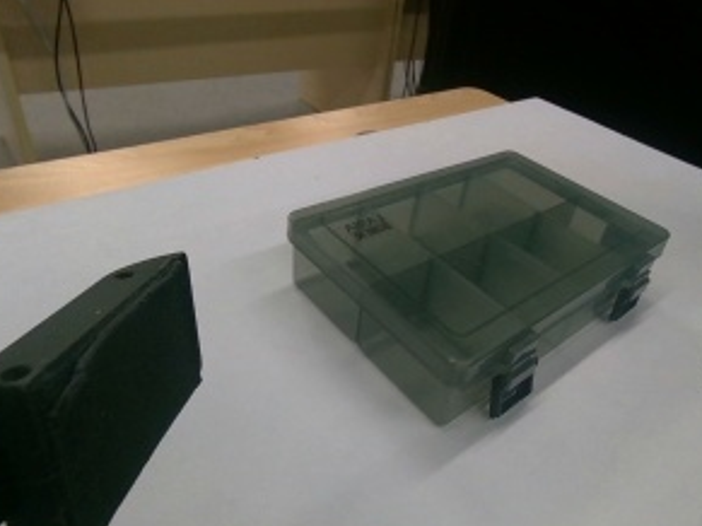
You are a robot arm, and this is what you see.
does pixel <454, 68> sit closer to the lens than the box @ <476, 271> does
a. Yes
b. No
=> b
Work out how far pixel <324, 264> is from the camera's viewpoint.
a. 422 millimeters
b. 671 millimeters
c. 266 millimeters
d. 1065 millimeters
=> c
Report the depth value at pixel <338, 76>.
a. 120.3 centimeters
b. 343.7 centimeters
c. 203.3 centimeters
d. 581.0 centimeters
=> c
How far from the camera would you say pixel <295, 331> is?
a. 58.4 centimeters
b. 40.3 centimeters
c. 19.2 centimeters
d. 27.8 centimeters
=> d
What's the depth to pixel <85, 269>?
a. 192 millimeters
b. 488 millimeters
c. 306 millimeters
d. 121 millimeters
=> c
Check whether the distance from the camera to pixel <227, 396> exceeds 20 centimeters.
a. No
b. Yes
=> b
